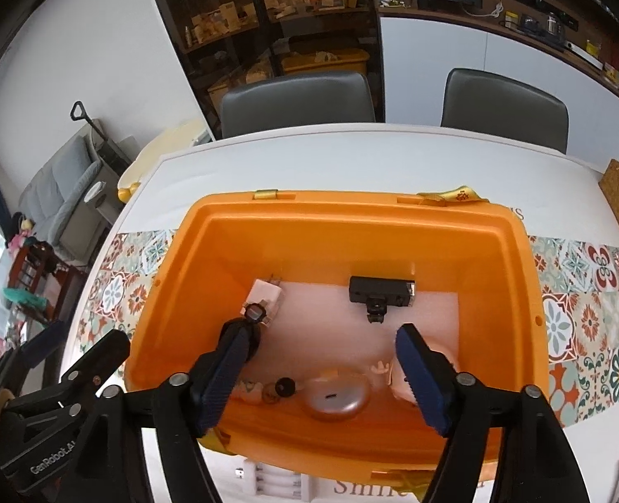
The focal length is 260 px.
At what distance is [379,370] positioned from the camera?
0.775 feet

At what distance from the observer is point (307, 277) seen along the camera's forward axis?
0.954 feet

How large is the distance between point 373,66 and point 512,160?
2.619 ft

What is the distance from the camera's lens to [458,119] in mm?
459

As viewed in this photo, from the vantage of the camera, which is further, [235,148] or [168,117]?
[168,117]

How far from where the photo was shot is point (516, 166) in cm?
37.1

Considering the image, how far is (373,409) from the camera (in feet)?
0.70

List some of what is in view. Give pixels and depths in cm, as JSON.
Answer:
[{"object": "orange bin", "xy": [400, 225], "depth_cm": 18.8}, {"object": "white adapter", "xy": [264, 295], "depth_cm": 28.5}]

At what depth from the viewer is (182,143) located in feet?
4.02

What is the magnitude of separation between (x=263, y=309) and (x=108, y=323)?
13.82 inches

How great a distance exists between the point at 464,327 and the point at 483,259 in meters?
0.08

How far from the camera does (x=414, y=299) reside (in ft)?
0.82

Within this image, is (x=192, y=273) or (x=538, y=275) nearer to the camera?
(x=192, y=273)

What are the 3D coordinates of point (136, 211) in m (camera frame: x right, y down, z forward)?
(-0.428, -0.102, 0.520)

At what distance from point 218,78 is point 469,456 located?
141.9 cm

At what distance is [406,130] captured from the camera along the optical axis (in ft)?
1.56

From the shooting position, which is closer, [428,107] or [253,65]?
[428,107]

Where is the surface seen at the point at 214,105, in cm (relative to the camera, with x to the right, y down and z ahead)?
(-48.9, -74.3, 108.0)
